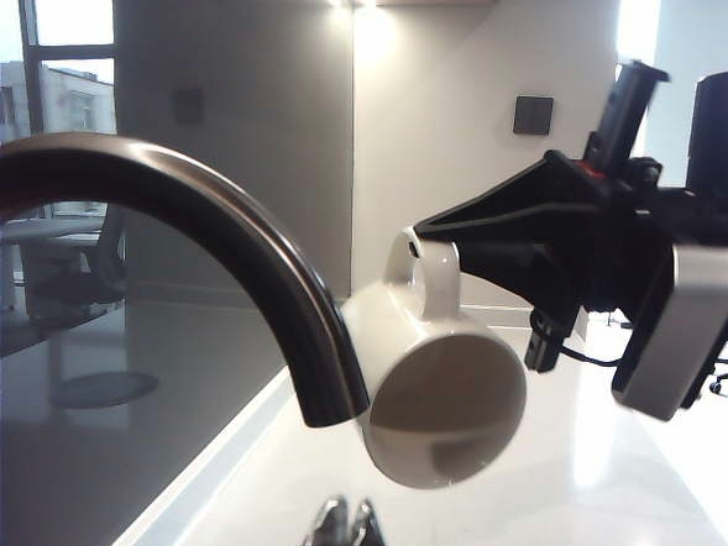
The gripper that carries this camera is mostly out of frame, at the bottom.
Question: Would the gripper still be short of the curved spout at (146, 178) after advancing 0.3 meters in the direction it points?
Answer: no

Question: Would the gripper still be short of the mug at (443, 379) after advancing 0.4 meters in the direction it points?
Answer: no

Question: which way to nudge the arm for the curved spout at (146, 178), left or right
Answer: left

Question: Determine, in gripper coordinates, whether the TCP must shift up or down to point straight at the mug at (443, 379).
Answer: down

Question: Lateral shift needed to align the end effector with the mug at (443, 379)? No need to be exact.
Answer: right by 3 centimeters

